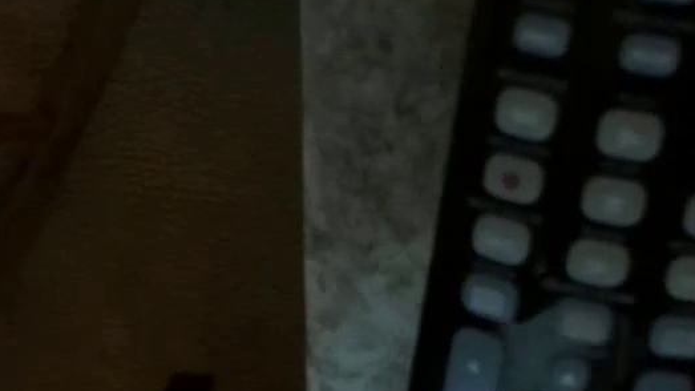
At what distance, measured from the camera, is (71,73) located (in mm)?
808

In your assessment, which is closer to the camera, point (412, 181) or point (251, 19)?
point (412, 181)

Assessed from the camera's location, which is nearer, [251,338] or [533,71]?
[533,71]

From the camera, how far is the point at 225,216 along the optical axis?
82.8 cm

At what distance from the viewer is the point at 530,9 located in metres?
0.132

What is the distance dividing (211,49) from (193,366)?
29.4cm

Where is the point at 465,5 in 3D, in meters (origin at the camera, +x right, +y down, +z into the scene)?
(0.019, -0.031, 0.164)

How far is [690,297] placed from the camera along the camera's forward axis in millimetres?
139

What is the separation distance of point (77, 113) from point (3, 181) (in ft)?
0.345

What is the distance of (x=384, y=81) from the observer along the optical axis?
17.2 cm

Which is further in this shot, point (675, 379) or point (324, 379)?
point (324, 379)

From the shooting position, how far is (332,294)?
189mm

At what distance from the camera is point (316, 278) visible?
18.8cm

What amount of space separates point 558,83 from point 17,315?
857 mm

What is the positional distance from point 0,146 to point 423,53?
2.448 feet

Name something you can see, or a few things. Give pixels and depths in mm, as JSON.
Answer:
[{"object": "table", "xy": [374, 193], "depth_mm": 179}, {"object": "remote", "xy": [553, 325], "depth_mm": 145}]

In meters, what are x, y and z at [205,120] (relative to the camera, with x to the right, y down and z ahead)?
(-0.117, -0.061, 0.802)

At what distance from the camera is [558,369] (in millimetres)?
146
